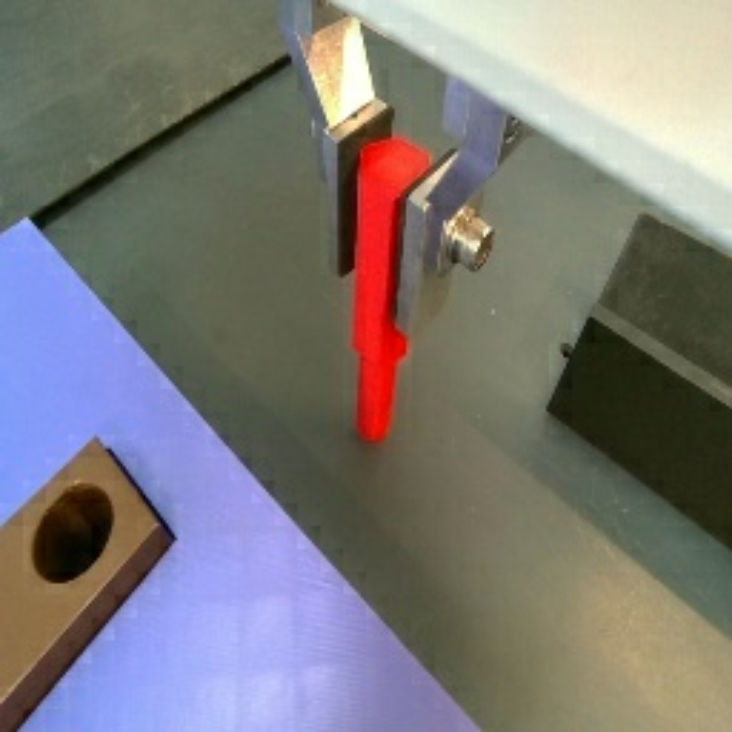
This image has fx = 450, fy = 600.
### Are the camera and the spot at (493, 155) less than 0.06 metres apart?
no

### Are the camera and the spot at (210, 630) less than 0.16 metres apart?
yes

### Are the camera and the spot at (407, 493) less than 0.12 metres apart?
no

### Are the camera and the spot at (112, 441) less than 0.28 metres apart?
yes

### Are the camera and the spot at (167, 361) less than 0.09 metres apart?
no

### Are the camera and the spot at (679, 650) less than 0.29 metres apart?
yes

